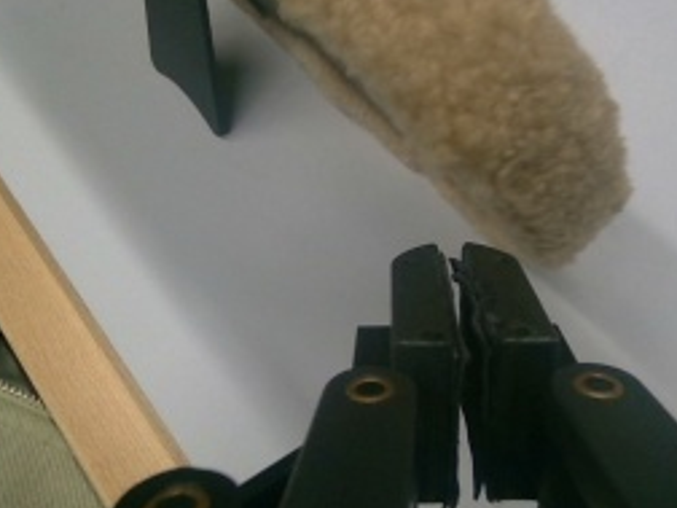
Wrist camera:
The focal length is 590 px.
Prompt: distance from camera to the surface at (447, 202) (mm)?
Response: 201 millimeters

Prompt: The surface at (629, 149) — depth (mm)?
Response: 195 millimeters

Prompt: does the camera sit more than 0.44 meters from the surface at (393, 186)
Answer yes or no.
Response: no

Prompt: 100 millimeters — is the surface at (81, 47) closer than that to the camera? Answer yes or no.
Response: no

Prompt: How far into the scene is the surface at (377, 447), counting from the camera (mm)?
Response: 61 millimeters

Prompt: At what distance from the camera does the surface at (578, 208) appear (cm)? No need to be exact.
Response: 11 centimeters

